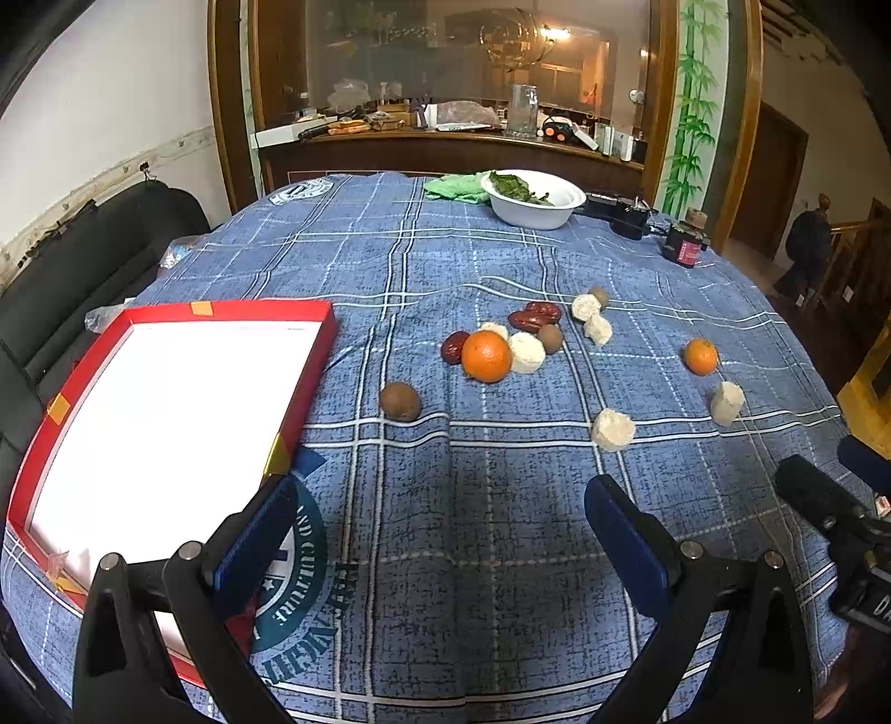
Someone behind the camera has a finger on the brown kiwi-like fruit at 400,401. Should I tell them to slide it left or right to reach the small brown fruit at 551,338?
1) right
2) left
Answer:
1)
From the camera's view, which side of the brown kiwi-like fruit at 400,401 faces away from the small brown fruit at 551,338, left or right, so a sideways reach there won't hit the small brown fruit at 551,338?
1) left
2) right
Answer:
1)
